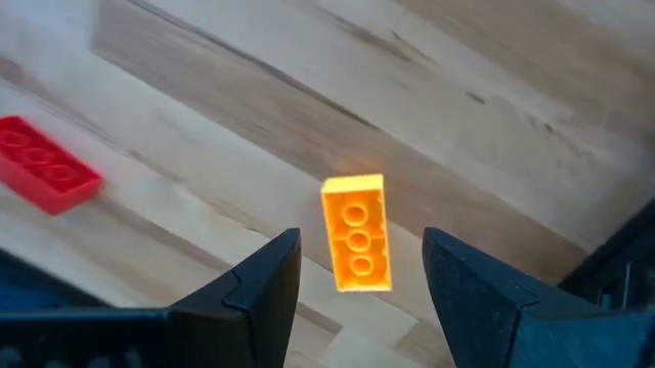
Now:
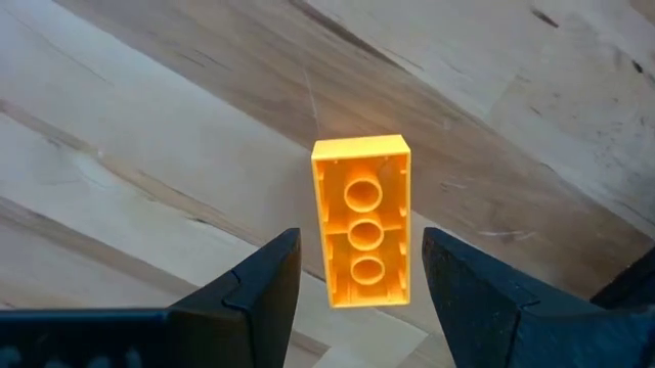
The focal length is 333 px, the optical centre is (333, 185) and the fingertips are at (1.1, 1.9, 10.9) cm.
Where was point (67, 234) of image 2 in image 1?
[166, 236]
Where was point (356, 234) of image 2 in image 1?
[352, 241]
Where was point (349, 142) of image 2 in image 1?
[346, 180]
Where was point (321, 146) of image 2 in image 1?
[328, 183]
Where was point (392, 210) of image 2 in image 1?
[375, 225]
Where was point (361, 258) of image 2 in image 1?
[357, 257]
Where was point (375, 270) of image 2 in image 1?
[366, 266]
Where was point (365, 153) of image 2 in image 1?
[355, 189]
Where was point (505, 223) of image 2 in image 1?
[468, 235]
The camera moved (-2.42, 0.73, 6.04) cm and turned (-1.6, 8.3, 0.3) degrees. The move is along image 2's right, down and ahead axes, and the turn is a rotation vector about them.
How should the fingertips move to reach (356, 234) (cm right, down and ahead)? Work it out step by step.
Same point in image 1: (352, 241)
Lens distortion: small
Corrected for the turn = (352, 241) rotated by (1.6, -8.3, -0.3) degrees = (304, 232)
Parallax in x = 304 - 356 = -52 px
Pixels from centre = 304 - 333 = -29 px
Depth = (focal length * move right - pixels from centre * move ahead) / parallax = (333 * (-2.42) - (-29) * 6.04) / (-52) = (-805.86 - (-175.16)) / (-52) = -630.7 / (-52) = 12.1 cm
Right of the camera = (x - centre x) * depth / focal length = (356 - 333) * 12.1 / 333 = 0.8 cm
Down from the camera = (y - centre y) * depth / focal length = (234 - 185) * 12.1 / 333 = 1.8 cm
Offset = (right, down, depth) - fingertips = (0.8, 1.8, 12.1) - (1.1, 1.9, 10.9) = (-0.3, -0.1, 1.2) cm
Between the fingers? maybe
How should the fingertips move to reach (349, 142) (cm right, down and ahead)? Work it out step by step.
Same point in image 1: (346, 180)
Lens distortion: small
Corrected for the turn = (346, 180) rotated by (1.6, -8.3, -0.3) degrees = (298, 171)
Parallax in x = 298 - 349 = -51 px
Pixels from centre = 298 - 333 = -35 px
Depth = (focal length * move right - pixels from centre * move ahead) / parallax = (333 * (-2.42) - (-35) * 6.04) / (-51) = (-805.86 - (-211.4)) / (-51) = -594.46 / (-51) = 11.7 cm
Right of the camera = (x - centre x) * depth / focal length = (349 - 333) * 11.7 / 333 = 0.6 cm
Down from the camera = (y - centre y) * depth / focal length = (142 - 185) * 11.7 / 333 = -1.5 cm
Offset = (right, down, depth) - fingertips = (0.6, -1.5, 11.7) - (1.1, 1.9, 10.9) = (-0.5, -3.4, 0.8) cm
Between the fingers? no
